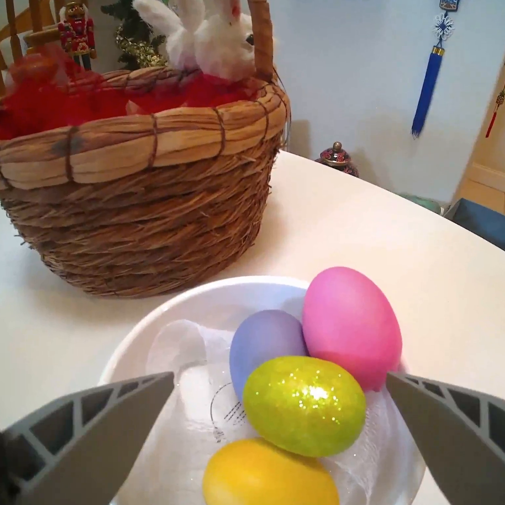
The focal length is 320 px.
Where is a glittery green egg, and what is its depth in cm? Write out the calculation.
Location: (305, 403)
Opposite edges: (243, 389), (364, 421)
Size in the image = sqrt((364 - 243)^2 + (421 - 389)^2) = 125 px
True size ≈ 4.3 cm
Distance from the camera = focal length * true size / size in the image = 320 * 4.3 / 125 = 11.0 cm
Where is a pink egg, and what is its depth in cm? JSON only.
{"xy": [352, 330], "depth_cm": 12.5}
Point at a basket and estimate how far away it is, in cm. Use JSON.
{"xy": [138, 205], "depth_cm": 17.6}
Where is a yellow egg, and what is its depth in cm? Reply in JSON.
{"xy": [273, 498], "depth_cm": 10.2}
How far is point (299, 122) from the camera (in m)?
1.420
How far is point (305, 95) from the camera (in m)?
1.326
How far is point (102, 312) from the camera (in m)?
0.225
